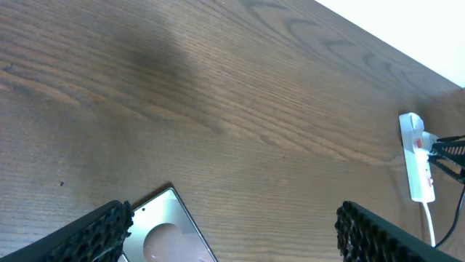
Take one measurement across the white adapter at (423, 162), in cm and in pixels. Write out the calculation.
True span ≈ 20.1 cm
Opposite edges: (416, 114), (429, 201)
Span in pixels = √((429 − 416)² + (201 − 114)²) = 88 px
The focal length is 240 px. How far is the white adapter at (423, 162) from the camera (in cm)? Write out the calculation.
Distance from the camera = focal length × true span ÷ span in pixels = 240 × 20.1 ÷ 88 = 54.8 cm
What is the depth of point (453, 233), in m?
0.58
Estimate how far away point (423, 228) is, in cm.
52.2
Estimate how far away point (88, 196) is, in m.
0.25
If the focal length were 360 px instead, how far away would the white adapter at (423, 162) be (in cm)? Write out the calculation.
Distance from the camera = focal length × true span ÷ span in pixels = 360 × 20.1 ÷ 88 = 82.2 cm
